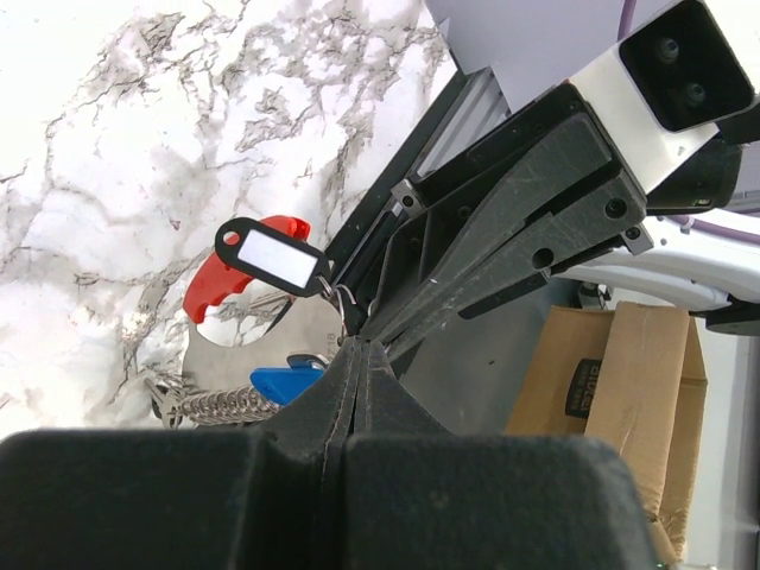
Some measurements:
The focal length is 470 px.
Question: Which of the white label at (265, 252) or the cardboard box is the shorter distance from the camera? Answer in a sentence.
Answer: That's the white label.

Question: Please tell me the depth of the red clip as seen from the camera. Give it in inches. A rough figure will do. Answer in a sentence.
Answer: I'd estimate 10 inches.

